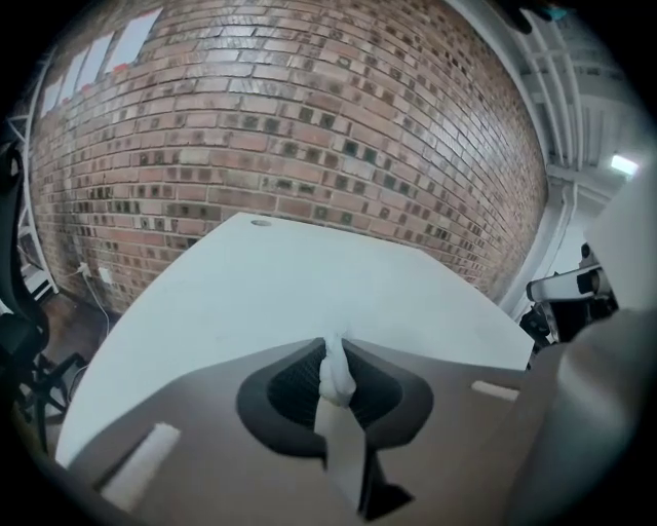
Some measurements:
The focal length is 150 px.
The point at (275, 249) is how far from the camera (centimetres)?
Approximately 29.6 centimetres
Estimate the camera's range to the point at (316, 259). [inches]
Approximately 11.9 inches
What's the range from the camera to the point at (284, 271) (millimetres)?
Approximately 236 millimetres
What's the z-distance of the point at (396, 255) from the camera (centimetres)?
Approximately 47.9 centimetres
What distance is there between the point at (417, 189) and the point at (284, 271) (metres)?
Approximately 0.638 metres
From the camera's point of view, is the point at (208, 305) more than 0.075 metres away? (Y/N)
Y
